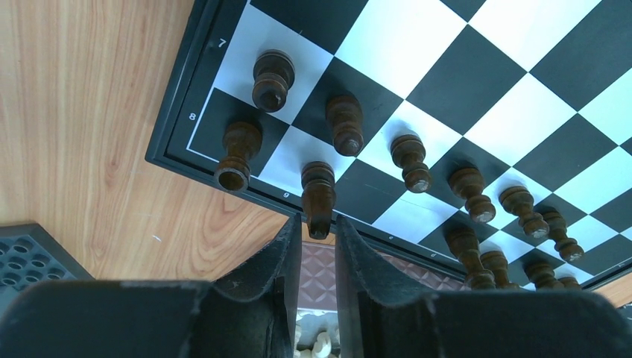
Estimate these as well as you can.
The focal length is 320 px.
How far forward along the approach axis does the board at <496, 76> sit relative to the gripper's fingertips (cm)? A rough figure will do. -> About 4 centimetres
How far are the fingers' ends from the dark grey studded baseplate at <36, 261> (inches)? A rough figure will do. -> About 8 inches
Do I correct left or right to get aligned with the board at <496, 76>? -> Right
